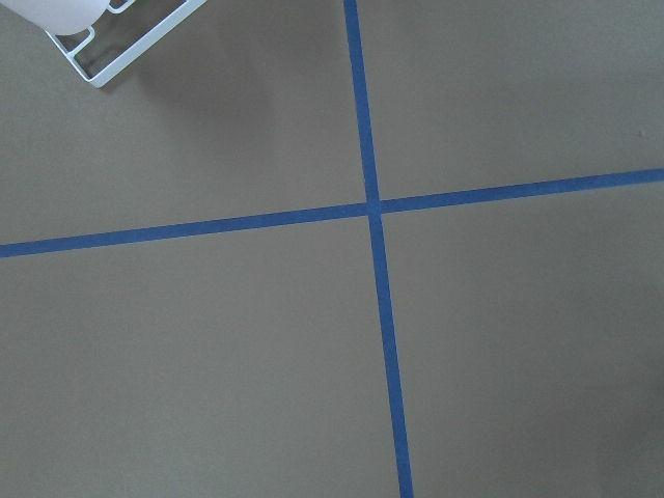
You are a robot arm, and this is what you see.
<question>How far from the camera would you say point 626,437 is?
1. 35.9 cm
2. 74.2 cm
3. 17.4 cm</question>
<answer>1</answer>
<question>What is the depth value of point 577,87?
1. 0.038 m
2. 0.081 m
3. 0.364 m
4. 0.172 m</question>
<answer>3</answer>
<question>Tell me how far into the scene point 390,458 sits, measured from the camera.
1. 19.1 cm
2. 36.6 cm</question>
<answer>2</answer>
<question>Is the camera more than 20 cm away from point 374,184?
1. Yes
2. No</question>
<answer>1</answer>
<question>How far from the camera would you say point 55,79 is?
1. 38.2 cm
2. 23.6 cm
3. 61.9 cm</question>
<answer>1</answer>
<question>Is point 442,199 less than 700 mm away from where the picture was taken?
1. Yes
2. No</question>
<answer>1</answer>
